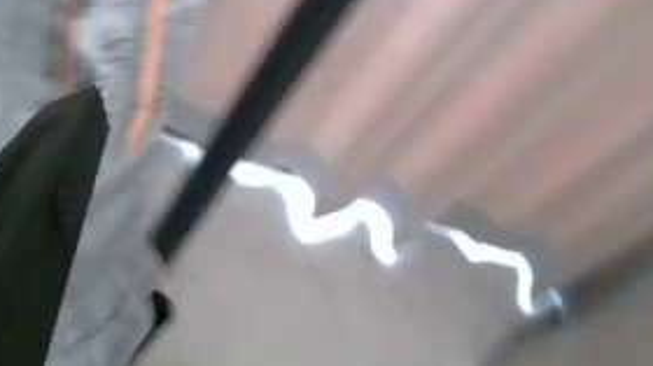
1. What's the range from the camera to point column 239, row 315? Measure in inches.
About 54.1 inches.
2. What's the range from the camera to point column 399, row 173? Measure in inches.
About 59.7 inches.
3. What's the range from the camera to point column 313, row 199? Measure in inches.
About 61.9 inches.
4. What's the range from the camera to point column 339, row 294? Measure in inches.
About 59.4 inches.
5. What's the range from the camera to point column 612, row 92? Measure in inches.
About 51.5 inches.
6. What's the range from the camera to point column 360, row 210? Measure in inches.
About 63.6 inches.
